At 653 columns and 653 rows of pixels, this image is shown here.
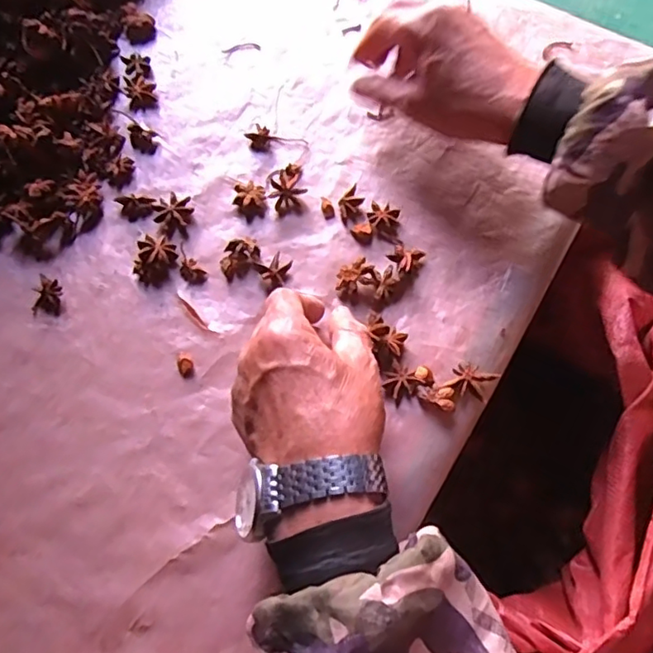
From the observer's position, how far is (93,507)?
0.351 metres

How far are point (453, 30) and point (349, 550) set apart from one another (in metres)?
0.319

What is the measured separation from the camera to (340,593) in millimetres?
237

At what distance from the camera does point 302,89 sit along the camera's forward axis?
18.94 inches

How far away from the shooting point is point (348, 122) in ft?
1.525

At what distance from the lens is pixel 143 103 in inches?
18.64

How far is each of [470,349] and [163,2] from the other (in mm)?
416

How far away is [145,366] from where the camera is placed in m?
0.386

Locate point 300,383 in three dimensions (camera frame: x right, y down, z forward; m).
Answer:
(-0.013, 0.030, 0.298)

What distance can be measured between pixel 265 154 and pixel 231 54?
110 millimetres

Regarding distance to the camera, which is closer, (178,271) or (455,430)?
(455,430)

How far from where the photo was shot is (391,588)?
23.8 cm

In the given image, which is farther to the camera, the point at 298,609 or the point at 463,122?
the point at 463,122

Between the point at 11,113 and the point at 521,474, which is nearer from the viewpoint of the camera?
the point at 11,113

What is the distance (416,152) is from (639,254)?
178mm

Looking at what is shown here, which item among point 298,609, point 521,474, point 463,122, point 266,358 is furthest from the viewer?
point 521,474

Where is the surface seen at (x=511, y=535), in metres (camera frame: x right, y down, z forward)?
(0.177, 0.200, 0.555)

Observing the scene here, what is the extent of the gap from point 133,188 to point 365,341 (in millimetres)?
231

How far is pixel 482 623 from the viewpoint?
26.3cm

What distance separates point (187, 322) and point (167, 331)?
1.5 centimetres

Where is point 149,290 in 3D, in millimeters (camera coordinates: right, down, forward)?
(-125, -25, 409)

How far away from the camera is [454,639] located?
0.257 meters

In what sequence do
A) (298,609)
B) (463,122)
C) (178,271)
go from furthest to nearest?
(178,271), (463,122), (298,609)
